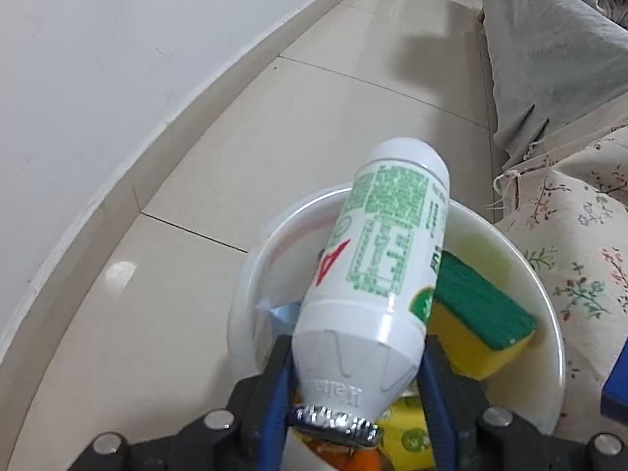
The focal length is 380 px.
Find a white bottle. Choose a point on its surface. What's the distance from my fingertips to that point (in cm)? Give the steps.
Where the fingertips would meet: pixel (355, 352), depth: about 13.1 cm
White bottle: pixel (359, 333), depth: about 9.6 cm
Forward = object depth - fingertip depth = 9.6 - 13.1 = -3.5 cm
Right of the fingertips: about 0.1 cm
Down from the fingertips: about -1.4 cm
Total distance = sqrt(forward^2 + right^2 + down^2) = sqrt((-3.5)^2 + 0.1^2 + (-1.4)^2) = 3.8 cm
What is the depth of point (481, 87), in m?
1.074
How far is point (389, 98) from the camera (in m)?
0.880
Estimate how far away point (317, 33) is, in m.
1.017
